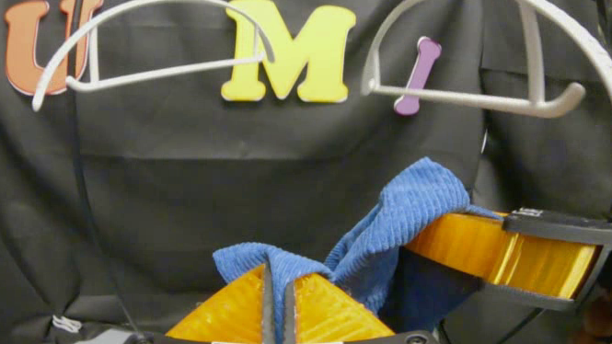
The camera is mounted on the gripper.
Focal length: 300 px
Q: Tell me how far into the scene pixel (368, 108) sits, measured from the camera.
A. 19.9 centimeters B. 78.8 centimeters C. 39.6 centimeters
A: B. 78.8 centimeters
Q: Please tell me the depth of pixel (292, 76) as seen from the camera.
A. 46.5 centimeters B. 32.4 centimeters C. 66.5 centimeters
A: C. 66.5 centimeters
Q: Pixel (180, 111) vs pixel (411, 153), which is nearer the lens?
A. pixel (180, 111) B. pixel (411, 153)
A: A. pixel (180, 111)
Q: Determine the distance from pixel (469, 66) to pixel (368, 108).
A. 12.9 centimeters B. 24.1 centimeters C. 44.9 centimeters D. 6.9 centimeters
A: C. 44.9 centimeters
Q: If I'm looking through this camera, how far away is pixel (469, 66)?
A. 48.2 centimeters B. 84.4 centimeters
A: B. 84.4 centimeters
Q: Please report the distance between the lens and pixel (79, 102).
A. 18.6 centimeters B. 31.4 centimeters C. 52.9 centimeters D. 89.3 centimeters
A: C. 52.9 centimeters
